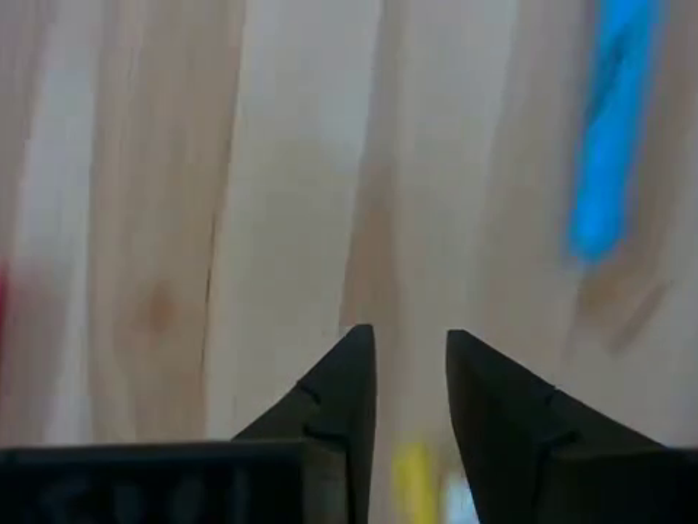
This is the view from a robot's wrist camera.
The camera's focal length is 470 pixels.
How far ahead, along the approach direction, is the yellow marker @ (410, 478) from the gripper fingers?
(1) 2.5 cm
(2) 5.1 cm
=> 2
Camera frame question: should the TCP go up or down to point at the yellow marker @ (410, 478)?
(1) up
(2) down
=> 2
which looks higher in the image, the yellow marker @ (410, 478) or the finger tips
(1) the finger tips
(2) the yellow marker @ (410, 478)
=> 1
